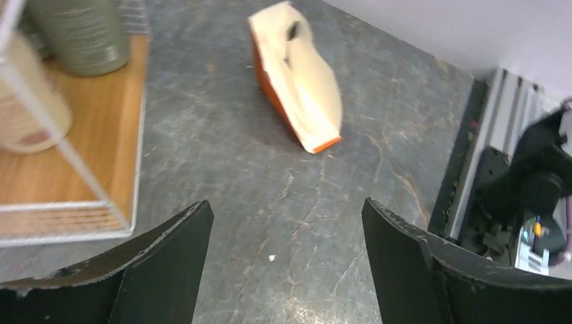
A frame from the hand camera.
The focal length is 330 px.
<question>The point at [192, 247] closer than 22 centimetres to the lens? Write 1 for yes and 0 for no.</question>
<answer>1</answer>
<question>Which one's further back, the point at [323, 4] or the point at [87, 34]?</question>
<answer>The point at [323, 4].</answer>
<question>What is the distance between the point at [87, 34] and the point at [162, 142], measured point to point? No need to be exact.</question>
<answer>Approximately 15 centimetres.</answer>
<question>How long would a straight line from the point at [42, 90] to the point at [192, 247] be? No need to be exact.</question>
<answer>Approximately 31 centimetres.</answer>
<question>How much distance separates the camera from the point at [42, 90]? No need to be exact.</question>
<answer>Approximately 33 centimetres.</answer>
